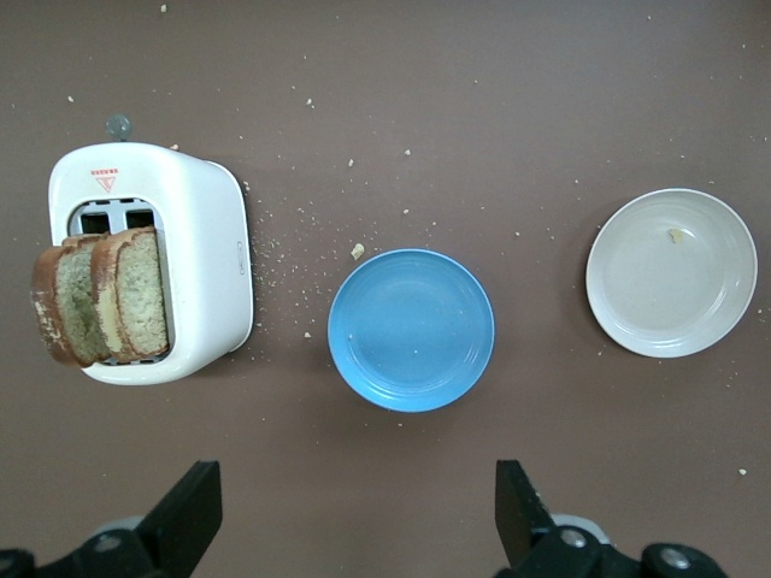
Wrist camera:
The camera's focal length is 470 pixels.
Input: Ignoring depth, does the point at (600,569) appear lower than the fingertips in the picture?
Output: yes
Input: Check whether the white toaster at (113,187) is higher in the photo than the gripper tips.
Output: yes
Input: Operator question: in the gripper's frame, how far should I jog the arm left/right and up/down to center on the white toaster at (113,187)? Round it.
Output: left: 23 centimeters and up: 13 centimeters
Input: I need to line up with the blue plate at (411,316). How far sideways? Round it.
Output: right: 4 centimeters
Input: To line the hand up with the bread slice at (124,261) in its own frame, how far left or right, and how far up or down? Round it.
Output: left: 20 centimeters and up: 7 centimeters
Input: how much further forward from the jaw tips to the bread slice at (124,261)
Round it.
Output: 20 centimeters
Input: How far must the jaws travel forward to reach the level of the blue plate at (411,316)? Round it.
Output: 41 centimeters
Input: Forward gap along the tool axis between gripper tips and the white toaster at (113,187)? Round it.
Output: 25 centimeters
